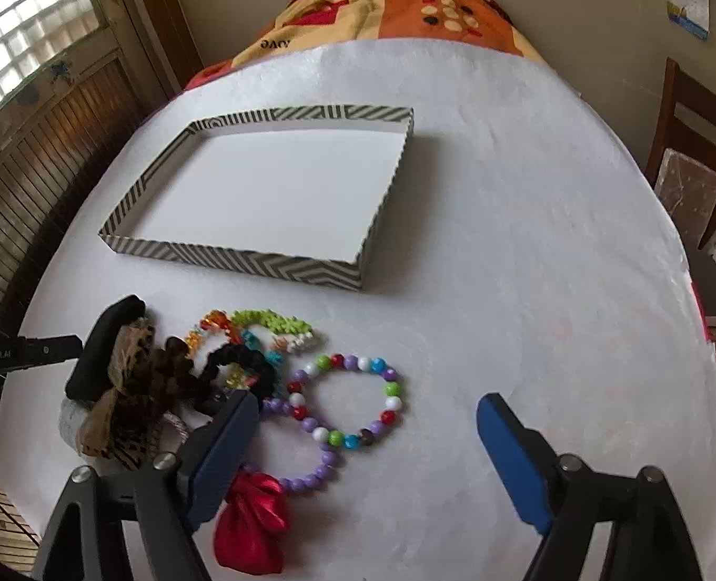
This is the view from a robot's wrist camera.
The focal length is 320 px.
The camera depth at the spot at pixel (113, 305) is 9.4 inches.
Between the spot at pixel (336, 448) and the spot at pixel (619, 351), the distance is 8.7 inches.
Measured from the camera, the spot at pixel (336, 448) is 7.2 inches away.
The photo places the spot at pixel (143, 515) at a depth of 1.8 inches.
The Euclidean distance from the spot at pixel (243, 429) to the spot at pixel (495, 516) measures 6.2 inches.
